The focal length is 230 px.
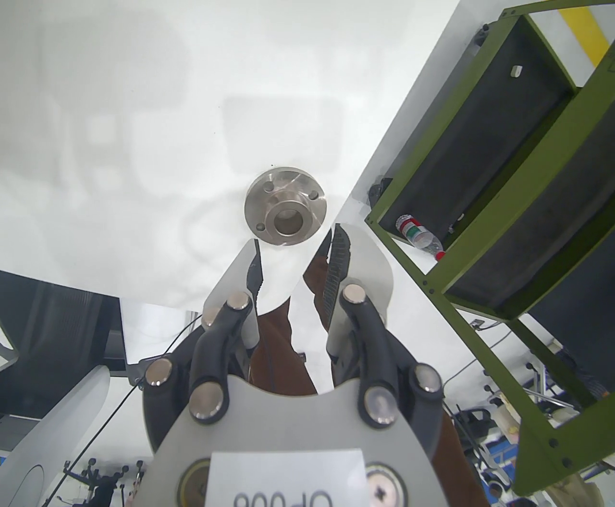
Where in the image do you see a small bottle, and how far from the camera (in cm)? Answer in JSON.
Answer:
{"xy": [421, 237], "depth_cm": 69.4}

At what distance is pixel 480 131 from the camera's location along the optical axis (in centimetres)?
64.3

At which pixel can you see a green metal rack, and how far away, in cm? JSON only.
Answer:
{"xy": [480, 193], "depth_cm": 77.1}

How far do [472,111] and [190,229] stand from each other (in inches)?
32.06

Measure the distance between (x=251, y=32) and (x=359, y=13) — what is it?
0.055m

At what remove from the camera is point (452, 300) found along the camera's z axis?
0.521 metres

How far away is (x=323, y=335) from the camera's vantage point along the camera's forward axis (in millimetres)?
1289

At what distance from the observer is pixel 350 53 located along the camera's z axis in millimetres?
116

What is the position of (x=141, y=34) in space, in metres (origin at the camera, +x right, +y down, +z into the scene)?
(-0.074, -0.103, 0.101)

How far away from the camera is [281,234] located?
0.485 ft

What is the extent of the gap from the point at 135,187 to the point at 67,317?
0.645 meters

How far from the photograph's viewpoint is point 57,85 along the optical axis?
107 millimetres

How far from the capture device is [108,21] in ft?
0.315

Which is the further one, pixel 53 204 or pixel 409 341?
pixel 409 341

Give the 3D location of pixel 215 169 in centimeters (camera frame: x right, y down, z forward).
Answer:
(-5.1, -4.8, 14.3)

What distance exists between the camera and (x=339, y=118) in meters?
0.134

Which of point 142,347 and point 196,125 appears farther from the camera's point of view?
point 142,347

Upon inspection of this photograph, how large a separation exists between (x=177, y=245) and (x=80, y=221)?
2.48 inches

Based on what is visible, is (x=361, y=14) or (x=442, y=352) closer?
(x=361, y=14)

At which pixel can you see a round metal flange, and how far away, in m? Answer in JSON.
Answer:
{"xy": [285, 213], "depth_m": 0.142}
